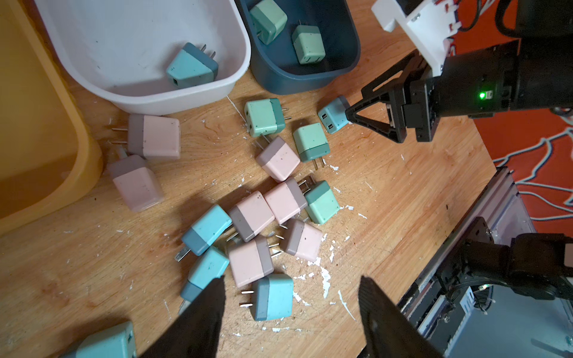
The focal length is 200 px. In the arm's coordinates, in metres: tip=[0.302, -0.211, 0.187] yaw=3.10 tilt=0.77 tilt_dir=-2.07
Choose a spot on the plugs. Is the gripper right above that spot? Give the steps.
Plugs: pixel (251, 215)
Spot straight below the gripper: (238, 246)
Offset right in the image ≈ 0.012 m
Offset up in the image ≈ 0.033 m
Image right, in the arm's axes = (cos(yaw), sin(yaw)) = (cos(3.10), sin(3.10)) = (-0.999, 0.042)
Image up, in the arm's axes = (-sin(yaw), cos(yaw)) = (-0.042, -0.999)
Move = offset right × image right + offset up × image up = 0.012 × (-0.999, 0.042) + 0.033 × (-0.042, -0.999) = (-0.013, -0.032) m
Goal = tip + move = (0.302, -0.211) + (-0.013, -0.032) = (0.289, -0.243) m
Length of the move = √((-0.013)² + (-0.032)²) = 0.035 m
Lined up (within 0.02 m)? 0.035 ≥ 0.02, so no
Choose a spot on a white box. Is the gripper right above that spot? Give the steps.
White box: pixel (174, 102)
Spot straight below the gripper: (238, 246)
Offset right in the image ≈ -0.075 m
Offset up in the image ≈ 0.136 m
Image right, in the arm's axes = (cos(yaw), sin(yaw)) = (cos(3.10), sin(3.10)) = (-0.999, 0.042)
Image up, in the arm's axes = (-sin(yaw), cos(yaw)) = (-0.042, -0.999)
Move = offset right × image right + offset up × image up = -0.075 × (-0.999, 0.042) + 0.136 × (-0.042, -0.999) = (0.069, -0.139) m
Goal = tip + move = (0.302, -0.211) + (0.069, -0.139) = (0.371, -0.350) m
Length of the move = √(0.069² + (-0.139)²) = 0.155 m
Lined up (within 0.02 m)? 0.155 ≥ 0.02, so no
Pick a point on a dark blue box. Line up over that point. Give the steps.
Dark blue box: pixel (310, 83)
Spot straight below the gripper: (238, 246)
Offset right in the image ≈ 0.081 m
Offset up in the image ≈ 0.198 m
Image right, in the arm's axes = (cos(yaw), sin(yaw)) = (cos(3.10), sin(3.10)) = (-0.999, 0.042)
Image up, in the arm's axes = (-sin(yaw), cos(yaw)) = (-0.042, -0.999)
Move = offset right × image right + offset up × image up = 0.081 × (-0.999, 0.042) + 0.198 × (-0.042, -0.999) = (-0.089, -0.194) m
Goal = tip + move = (0.302, -0.211) + (-0.089, -0.194) = (0.213, -0.405) m
Length of the move = √((-0.089)² + (-0.194)²) = 0.213 m
Lined up already (within 0.02 m)? 0.213 ≥ 0.02, so no
